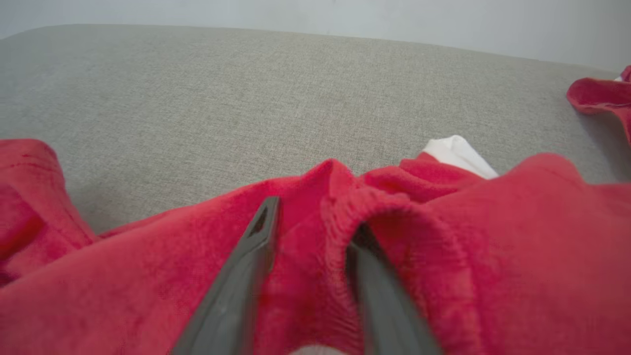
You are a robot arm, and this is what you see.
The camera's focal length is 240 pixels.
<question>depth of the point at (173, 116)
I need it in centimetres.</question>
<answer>18.8 cm</answer>
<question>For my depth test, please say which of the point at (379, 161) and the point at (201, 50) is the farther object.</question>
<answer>The point at (201, 50)</answer>
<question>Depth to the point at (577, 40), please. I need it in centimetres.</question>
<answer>33.7 cm</answer>
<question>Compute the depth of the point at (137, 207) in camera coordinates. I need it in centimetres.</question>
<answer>14.2 cm</answer>
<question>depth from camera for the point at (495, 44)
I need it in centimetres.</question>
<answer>37.4 cm</answer>
